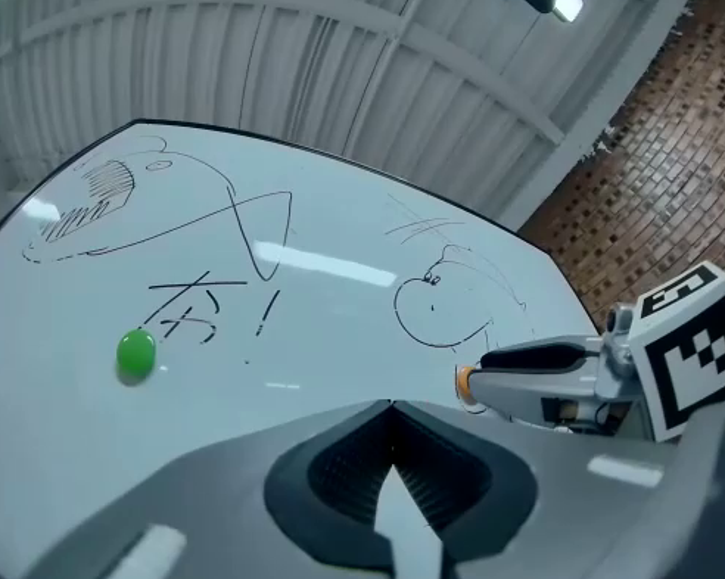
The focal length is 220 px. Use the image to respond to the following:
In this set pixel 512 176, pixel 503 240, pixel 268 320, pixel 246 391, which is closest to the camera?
pixel 246 391

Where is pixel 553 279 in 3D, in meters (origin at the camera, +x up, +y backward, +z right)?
(0.032, -0.505, 0.542)

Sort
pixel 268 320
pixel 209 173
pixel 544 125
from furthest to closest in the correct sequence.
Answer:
1. pixel 544 125
2. pixel 209 173
3. pixel 268 320

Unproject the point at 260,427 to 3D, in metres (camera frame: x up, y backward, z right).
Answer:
(-0.087, -0.123, -0.067)

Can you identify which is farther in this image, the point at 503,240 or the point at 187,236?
the point at 503,240

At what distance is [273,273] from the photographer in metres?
0.199

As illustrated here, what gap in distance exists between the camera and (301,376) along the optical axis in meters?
0.153

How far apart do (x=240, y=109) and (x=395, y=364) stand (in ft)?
5.814

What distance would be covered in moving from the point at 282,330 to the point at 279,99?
163.3 centimetres

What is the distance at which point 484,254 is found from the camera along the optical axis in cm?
39.0

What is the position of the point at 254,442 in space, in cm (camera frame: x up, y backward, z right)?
(-5.0, -6.2, -3.7)

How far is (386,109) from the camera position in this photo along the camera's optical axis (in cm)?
121.5

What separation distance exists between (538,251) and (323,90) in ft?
4.851

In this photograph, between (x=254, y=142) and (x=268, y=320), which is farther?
(x=254, y=142)

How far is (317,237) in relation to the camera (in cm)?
24.9

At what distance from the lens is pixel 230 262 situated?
0.189 meters

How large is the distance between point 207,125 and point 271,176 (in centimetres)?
24.2

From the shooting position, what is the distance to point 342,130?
1.319 m

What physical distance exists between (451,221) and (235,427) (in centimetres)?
46.2

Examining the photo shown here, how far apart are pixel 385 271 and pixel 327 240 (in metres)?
0.075

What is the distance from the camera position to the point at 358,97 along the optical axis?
45.49 inches

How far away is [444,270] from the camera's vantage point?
0.986 ft

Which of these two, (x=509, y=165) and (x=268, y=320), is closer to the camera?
(x=268, y=320)
